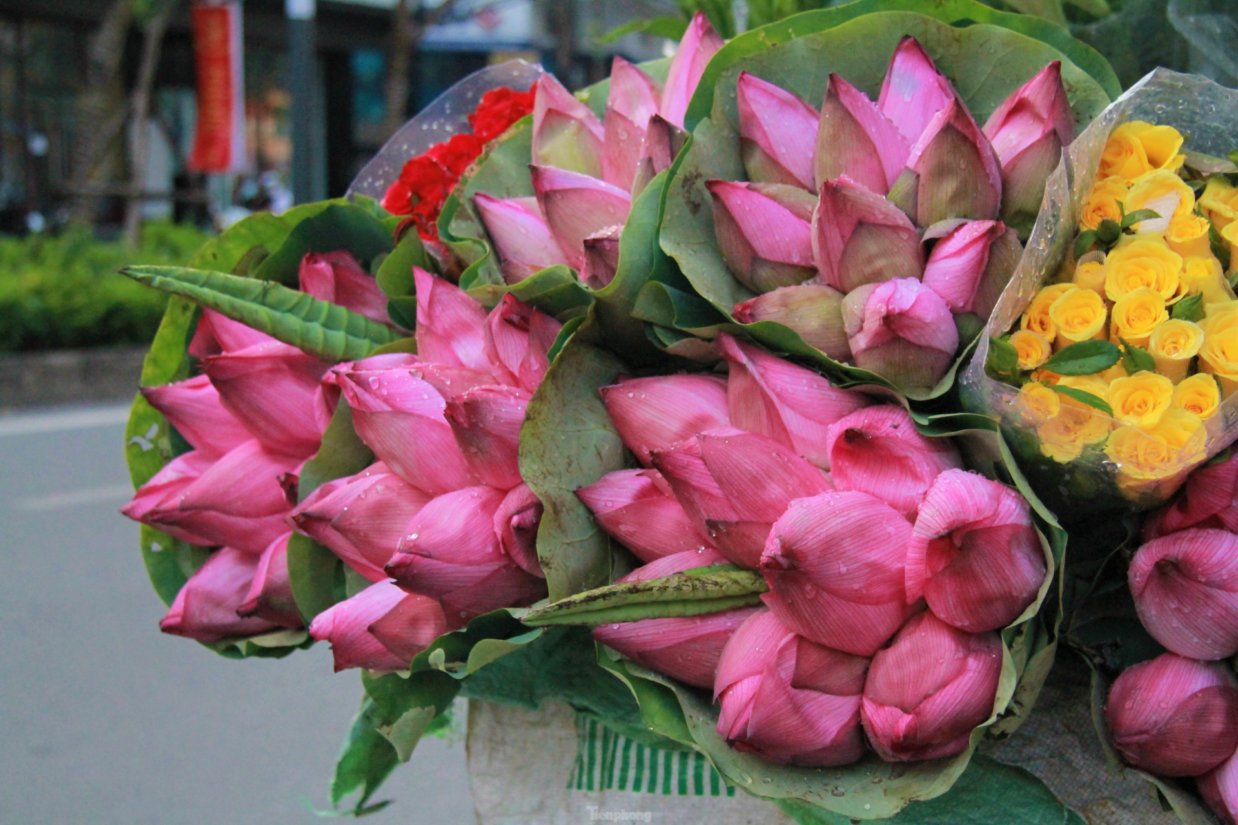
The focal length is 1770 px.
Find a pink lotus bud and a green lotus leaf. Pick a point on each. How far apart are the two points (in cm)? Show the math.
Pink lotus bud: pixel (737, 486), depth ≈ 97.9 cm
Green lotus leaf: pixel (807, 78), depth ≈ 111.8 cm
Offset in the image plane ≈ 25.8 cm
Depth offset = 111.8 - 97.9 = 13.9 cm
Total distance = sqrt(offset in the image plane^2 + depth offset^2) = sqrt(25.8^2 + 13.9^2) = 29.3 cm
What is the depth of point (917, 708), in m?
0.946
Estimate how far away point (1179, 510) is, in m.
0.965
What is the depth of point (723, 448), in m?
0.979
